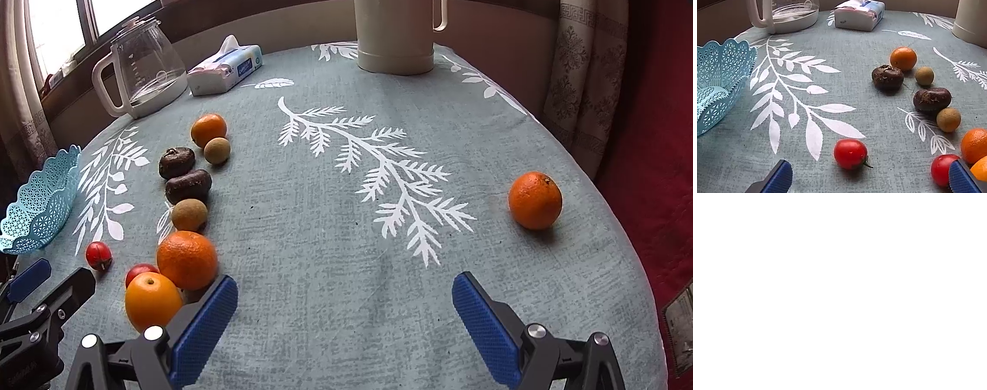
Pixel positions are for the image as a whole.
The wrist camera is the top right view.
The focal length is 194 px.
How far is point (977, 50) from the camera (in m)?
0.368
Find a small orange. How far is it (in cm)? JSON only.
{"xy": [903, 58], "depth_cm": 26.9}
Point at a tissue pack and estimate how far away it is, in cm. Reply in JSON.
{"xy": [860, 10], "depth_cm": 38.5}
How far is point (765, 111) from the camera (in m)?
0.205
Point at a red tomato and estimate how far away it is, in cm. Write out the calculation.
Position in the image: (850, 154)
Opposite edges: (833, 156), (867, 151)
Apparent size = sqrt((867 - 833)**2 + (156 - 151)**2) = 34 px
True size ~ 2.7 cm
Distance from the camera = focal length * true size / apparent size = 194 * 2.7 / 34 = 15.4 cm
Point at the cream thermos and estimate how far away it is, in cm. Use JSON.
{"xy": [982, 1], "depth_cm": 34.4}
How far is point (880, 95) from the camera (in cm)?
23.8
